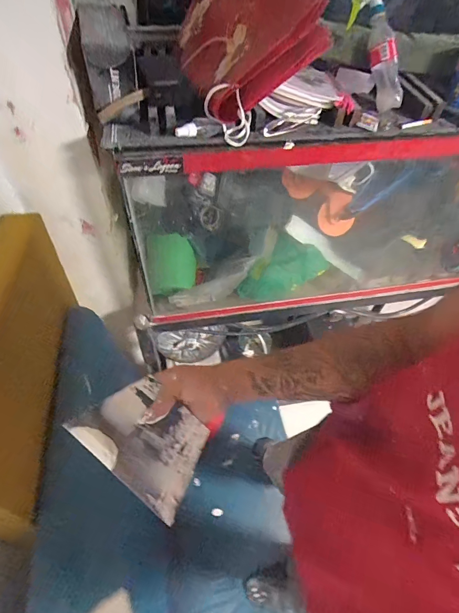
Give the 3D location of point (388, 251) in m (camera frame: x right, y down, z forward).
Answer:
(0.485, -0.167, 1.072)

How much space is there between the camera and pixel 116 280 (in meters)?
1.047

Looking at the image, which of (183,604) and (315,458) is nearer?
(315,458)

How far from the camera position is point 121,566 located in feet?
3.334

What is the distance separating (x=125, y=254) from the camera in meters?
0.993

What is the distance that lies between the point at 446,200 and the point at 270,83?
1.871 ft

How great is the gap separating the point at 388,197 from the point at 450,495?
82.7 centimetres

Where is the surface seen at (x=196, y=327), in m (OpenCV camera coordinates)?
(-0.107, 0.069, 1.149)

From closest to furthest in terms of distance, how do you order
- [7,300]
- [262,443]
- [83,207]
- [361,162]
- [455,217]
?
[7,300], [361,162], [83,207], [455,217], [262,443]

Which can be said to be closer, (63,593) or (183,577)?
(63,593)

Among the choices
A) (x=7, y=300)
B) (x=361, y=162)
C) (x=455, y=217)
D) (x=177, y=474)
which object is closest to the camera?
(x=177, y=474)

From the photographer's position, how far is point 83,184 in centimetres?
81.7

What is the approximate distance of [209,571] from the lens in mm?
1092

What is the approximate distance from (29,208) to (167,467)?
72.1cm

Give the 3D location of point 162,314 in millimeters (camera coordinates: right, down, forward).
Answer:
(-201, 24, 1057)

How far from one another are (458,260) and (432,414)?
110.8cm

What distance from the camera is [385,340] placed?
40.0 centimetres

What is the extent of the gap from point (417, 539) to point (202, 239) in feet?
2.466

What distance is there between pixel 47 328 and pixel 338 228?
29.92 inches

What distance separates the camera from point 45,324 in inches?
28.97

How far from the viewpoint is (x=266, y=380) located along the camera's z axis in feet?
1.362

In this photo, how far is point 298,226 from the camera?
0.952m

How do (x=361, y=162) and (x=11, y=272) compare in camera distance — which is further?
(x=361, y=162)
